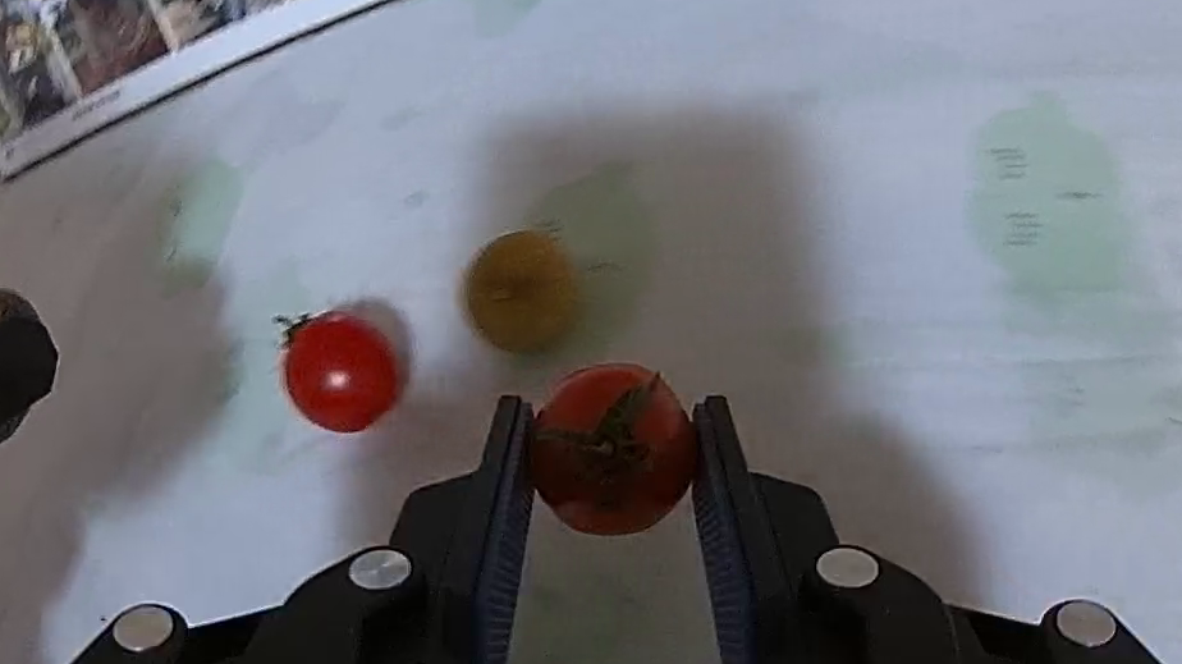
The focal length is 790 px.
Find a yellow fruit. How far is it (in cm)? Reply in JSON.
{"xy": [525, 279], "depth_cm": 17.5}
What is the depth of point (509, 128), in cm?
24.5
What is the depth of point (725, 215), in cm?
19.8
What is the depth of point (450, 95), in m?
0.267
